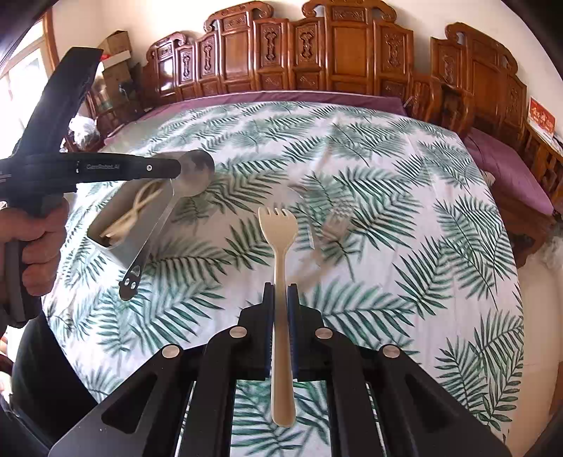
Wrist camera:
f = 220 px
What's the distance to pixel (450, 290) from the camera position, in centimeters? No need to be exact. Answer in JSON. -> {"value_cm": 18}
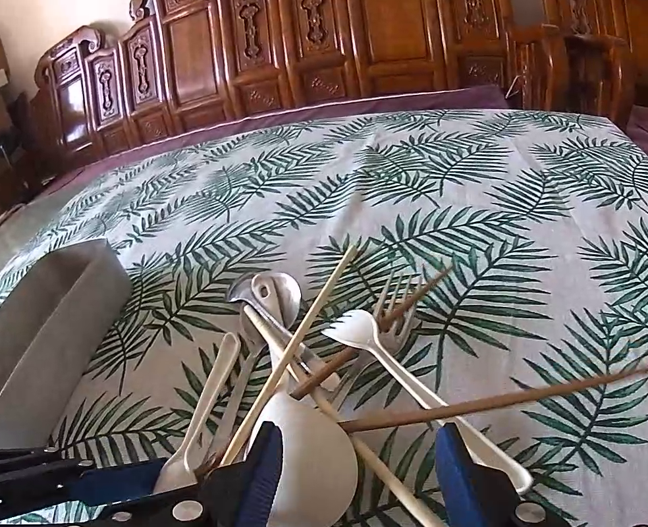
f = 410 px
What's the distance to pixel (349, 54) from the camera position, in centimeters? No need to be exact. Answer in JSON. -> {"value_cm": 115}
